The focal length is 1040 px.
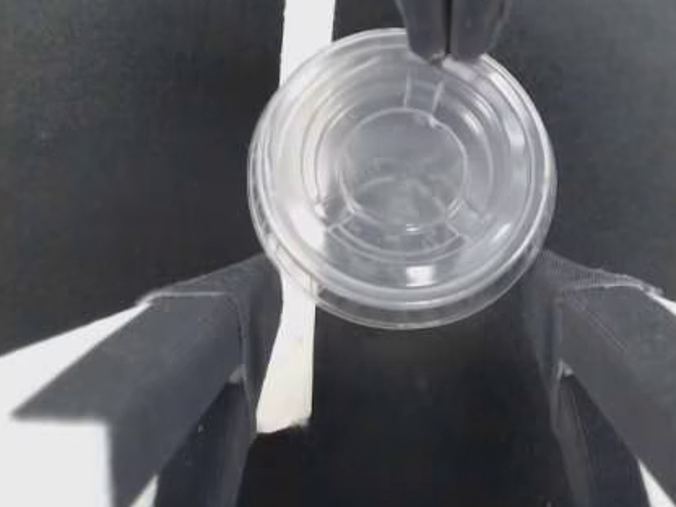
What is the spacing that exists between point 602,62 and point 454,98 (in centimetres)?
5.3

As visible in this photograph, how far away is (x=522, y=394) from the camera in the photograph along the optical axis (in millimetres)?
170

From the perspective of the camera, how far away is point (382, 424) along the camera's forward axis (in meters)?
0.169

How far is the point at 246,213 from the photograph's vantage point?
0.179 meters

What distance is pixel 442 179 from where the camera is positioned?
0.147 m

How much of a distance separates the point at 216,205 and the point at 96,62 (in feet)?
0.113

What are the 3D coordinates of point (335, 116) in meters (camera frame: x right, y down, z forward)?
(0.000, -0.020, 0.149)

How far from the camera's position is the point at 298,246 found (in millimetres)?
145

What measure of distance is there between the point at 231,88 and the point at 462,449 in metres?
0.074

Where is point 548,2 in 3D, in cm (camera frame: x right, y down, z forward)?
(3.9, -4.6, 18.8)

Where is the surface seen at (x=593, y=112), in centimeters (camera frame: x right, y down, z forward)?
(4.6, -2.5, 18.3)

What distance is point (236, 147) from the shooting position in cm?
18.2

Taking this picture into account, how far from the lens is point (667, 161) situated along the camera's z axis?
18.1 centimetres

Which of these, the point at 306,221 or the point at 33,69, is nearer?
the point at 306,221

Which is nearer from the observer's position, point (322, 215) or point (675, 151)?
point (322, 215)

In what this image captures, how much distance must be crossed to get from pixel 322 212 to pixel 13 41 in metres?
0.076

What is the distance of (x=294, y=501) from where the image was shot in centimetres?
16.7

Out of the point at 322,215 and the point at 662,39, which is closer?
the point at 322,215

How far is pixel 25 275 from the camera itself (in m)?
0.177

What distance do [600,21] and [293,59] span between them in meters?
0.057
